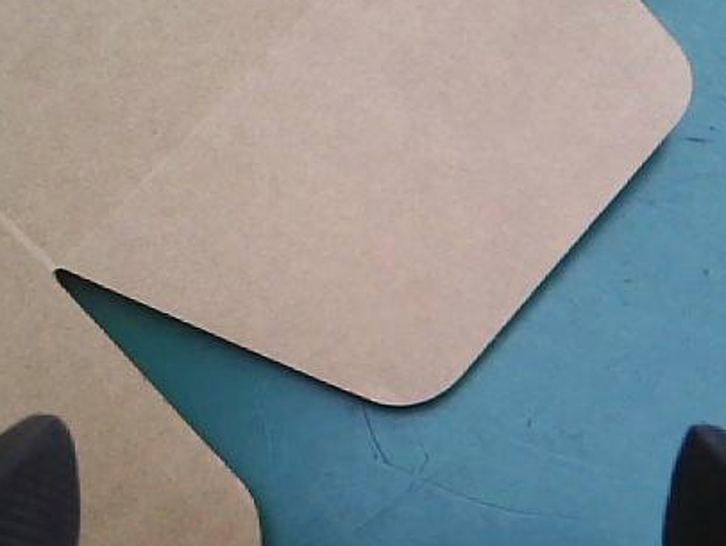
(1) How far is the spot at [340, 67] from where the picture was taken? Reply in plain English.
Solution: The spot at [340, 67] is at a depth of 25.1 centimeters.
(2) Between the spot at [340, 67] and the spot at [145, 534], what's the distance? Reply in plain English.
Solution: Measured point to point, the spot at [340, 67] and the spot at [145, 534] are 13.4 centimeters apart.
(3) Could you estimate how far the spot at [145, 534] is from the camera? Reply in plain English.
Solution: The spot at [145, 534] sits 21.1 centimeters from the camera.
(4) Tell me the distance from the camera to the spot at [172, 491]. Reply in plain English.
Solution: The spot at [172, 491] is at a depth of 21.4 centimeters.
(5) Any idea how far the spot at [712, 339] is from the spot at [349, 475]? Reply in plain English.
Solution: The segment joining the spot at [712, 339] and the spot at [349, 475] has a length of 9.5 centimeters.
(6) What's the spatial distance between the spot at [590, 228] and the spot at [295, 149]? Reply in plain English.
Solution: Straight-line distance, the spot at [590, 228] to the spot at [295, 149]: 8.2 centimeters.
(7) Depth reading at the spot at [295, 149]? Reply in plain English.
Solution: The spot at [295, 149] sits 24.3 centimeters from the camera.
(8) How far off is the spot at [712, 339] from whoever took this picture? Reply in plain English.
Solution: Along the camera's viewing axis, the spot at [712, 339] is 21.8 centimeters out.
